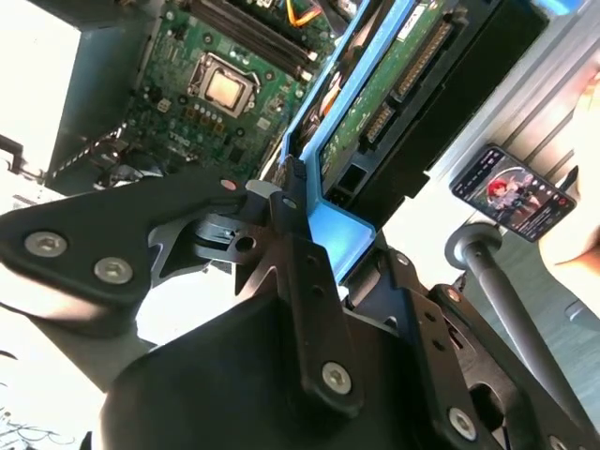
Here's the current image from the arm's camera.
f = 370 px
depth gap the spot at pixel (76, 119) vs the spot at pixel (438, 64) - 0.231 meters
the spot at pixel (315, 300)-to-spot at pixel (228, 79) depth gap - 0.335 meters
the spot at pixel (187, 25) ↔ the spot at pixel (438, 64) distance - 0.368 meters
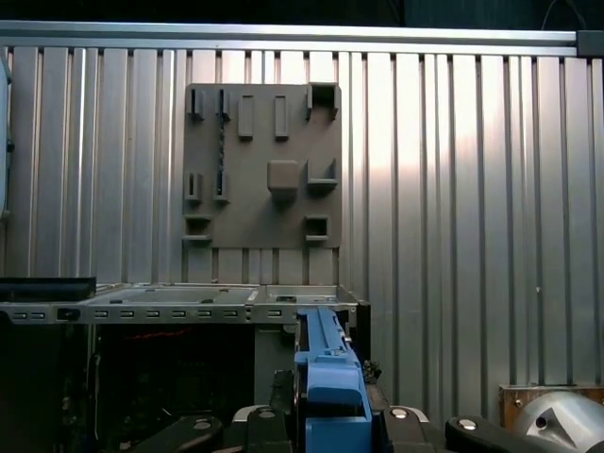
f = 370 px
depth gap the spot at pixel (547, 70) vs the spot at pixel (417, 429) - 0.412 meters
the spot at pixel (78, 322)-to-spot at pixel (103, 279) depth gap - 0.170 meters
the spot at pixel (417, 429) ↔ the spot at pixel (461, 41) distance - 0.553 meters
